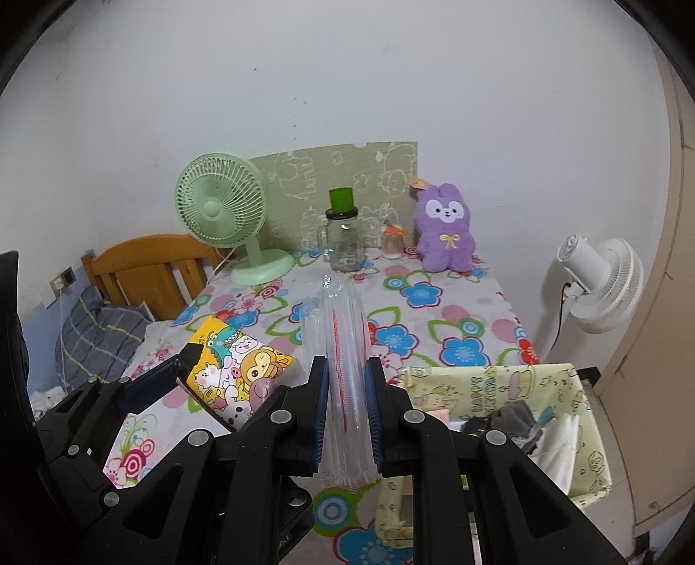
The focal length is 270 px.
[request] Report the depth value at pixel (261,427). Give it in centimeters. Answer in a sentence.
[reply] Pixel (261,427) appears at a camera distance of 7.2cm.
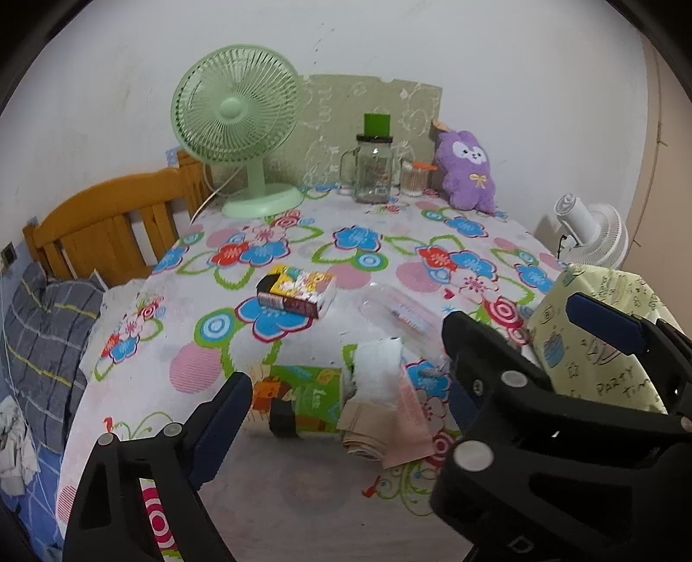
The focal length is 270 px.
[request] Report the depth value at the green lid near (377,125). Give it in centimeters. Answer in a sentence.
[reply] The green lid near (377,125) appears at a camera distance of 41.7cm.
